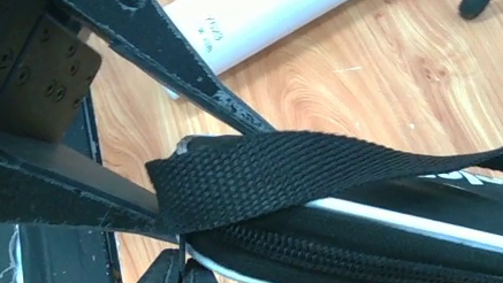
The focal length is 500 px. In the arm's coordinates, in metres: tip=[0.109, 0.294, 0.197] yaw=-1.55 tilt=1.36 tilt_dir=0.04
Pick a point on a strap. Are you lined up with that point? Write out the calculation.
Strap: at (239, 177)
Spot straight below the gripper: (183, 262)
Error right in the image ≈ 0.018 m
Error up in the image ≈ 0.007 m
Image right, in the arm's axes = (cos(yaw), sin(yaw)) = (cos(-1.55), sin(-1.55)) = (0.021, -1.000)
Image up, in the arm's axes = (-sin(yaw), cos(yaw)) = (1.000, 0.021)
Move = error right · image right + error up · image up = 0.018 · (0.021, -1.000) + 0.007 · (1.000, 0.021) = (0.007, -0.018) m
New position = tip + move = (0.109, 0.294) + (0.007, -0.018) = (0.116, 0.276) m
Distance to move = √(0.007² + (-0.018)²) = 0.019 m
Lined up (within 0.02 m)? 0.019 < 0.02, so yes
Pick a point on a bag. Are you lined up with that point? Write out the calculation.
Bag: at (304, 211)
Spot straight below the gripper: (183, 262)
Error right in the image ≈ 0.034 m
Error up in the image ≈ 0.001 m
Image right, in the arm's axes = (cos(yaw), sin(yaw)) = (cos(-1.55), sin(-1.55)) = (0.021, -1.000)
Image up, in the arm's axes = (-sin(yaw), cos(yaw)) = (1.000, 0.021)
Move = error right · image right + error up · image up = 0.034 · (0.021, -1.000) + 0.001 · (1.000, 0.021) = (0.002, -0.034) m
New position = tip + move = (0.109, 0.294) + (0.002, -0.034) = (0.111, 0.260) m
Distance to move = √(0.002² + (-0.034)²) = 0.034 m
Lined up (within 0.02 m)? 0.034 ≥ 0.02, so no
